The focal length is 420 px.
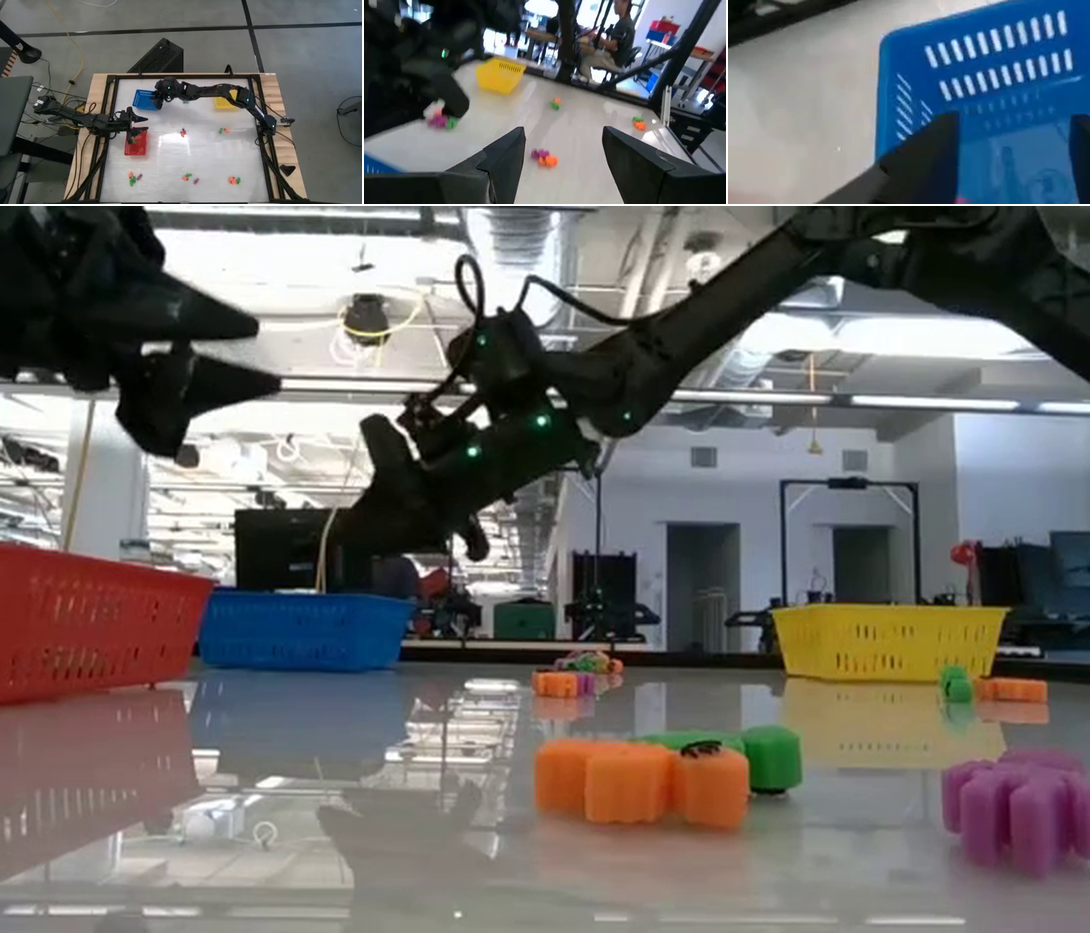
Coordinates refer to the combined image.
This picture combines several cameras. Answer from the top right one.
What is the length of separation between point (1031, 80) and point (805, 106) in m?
0.16

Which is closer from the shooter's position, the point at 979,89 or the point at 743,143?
the point at 979,89

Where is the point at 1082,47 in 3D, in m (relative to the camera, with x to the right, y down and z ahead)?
(0.096, -0.030, 0.222)

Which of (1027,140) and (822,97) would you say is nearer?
(1027,140)

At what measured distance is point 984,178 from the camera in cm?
23.2

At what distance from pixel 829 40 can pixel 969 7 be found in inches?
4.49

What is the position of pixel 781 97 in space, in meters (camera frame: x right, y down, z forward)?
(-0.090, -0.004, 0.324)

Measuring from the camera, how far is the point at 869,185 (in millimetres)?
73

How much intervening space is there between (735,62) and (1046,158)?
0.26 meters

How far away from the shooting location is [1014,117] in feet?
0.80

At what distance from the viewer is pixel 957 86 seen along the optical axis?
0.24 meters

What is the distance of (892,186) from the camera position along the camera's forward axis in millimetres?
73

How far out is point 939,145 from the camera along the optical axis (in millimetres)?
87

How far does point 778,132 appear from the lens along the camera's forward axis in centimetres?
30.6

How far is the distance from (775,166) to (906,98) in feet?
0.37

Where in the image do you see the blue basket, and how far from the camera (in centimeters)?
[1000,36], 21.9 centimeters

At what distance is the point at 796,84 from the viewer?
32.6 centimetres
